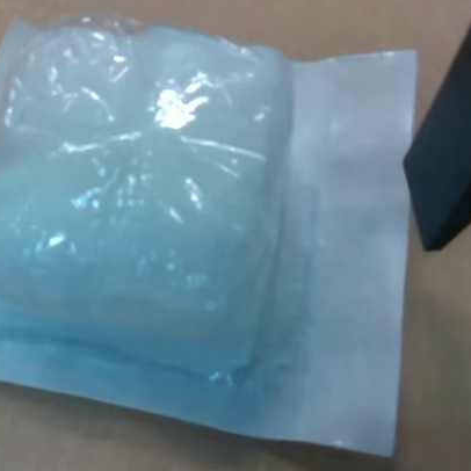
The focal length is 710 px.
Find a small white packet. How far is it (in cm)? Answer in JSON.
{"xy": [169, 232], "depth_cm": 10.8}
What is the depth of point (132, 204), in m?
0.11
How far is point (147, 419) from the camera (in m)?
0.12
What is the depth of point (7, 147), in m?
0.12
